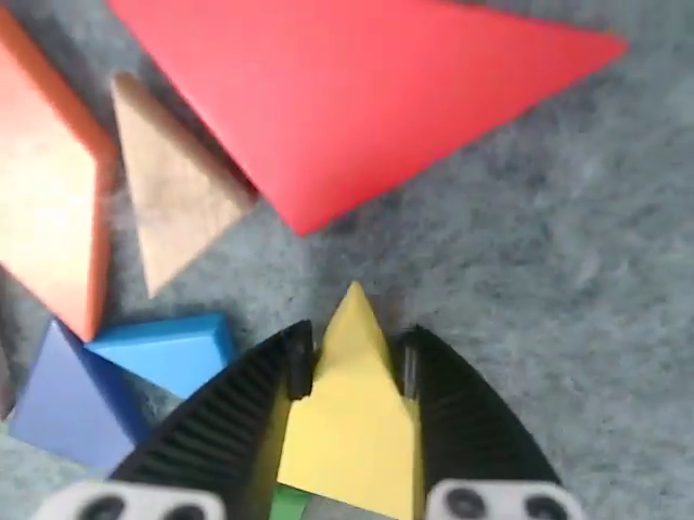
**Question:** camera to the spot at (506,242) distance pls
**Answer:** 0.108 metres.

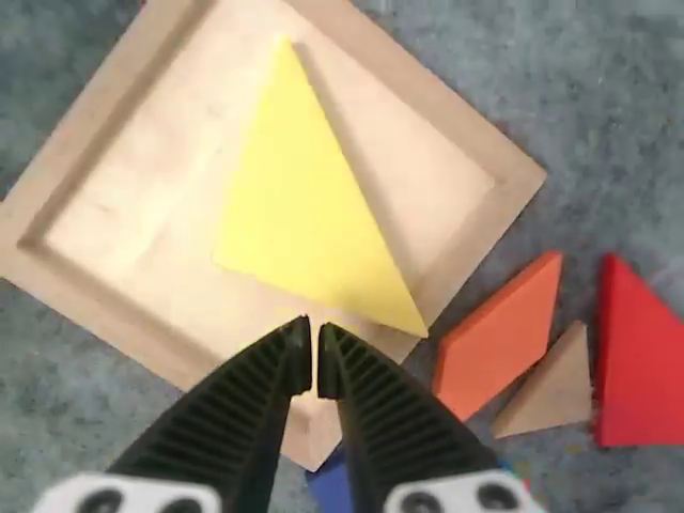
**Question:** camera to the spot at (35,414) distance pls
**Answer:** 0.151 metres.

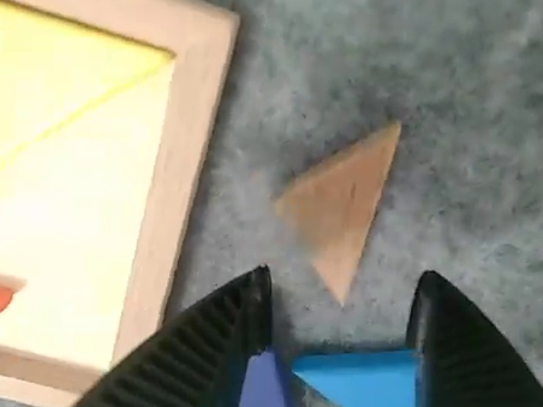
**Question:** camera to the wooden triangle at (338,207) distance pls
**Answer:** 0.127 metres.

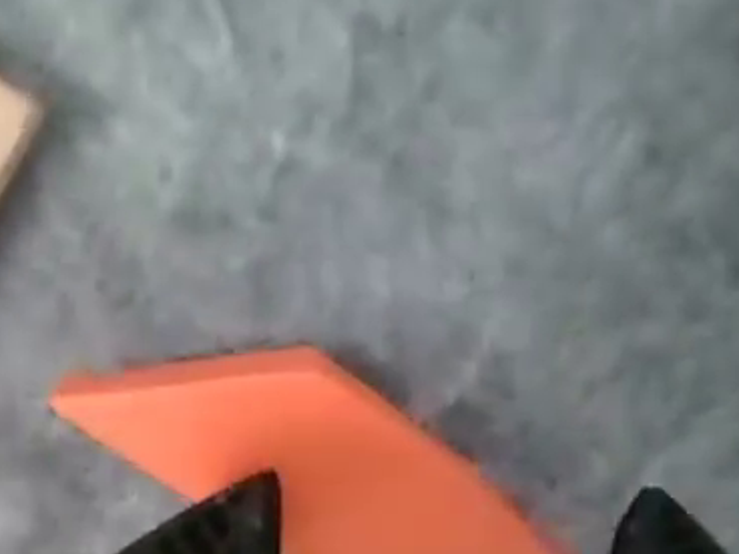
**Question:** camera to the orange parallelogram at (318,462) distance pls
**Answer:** 0.118 metres.

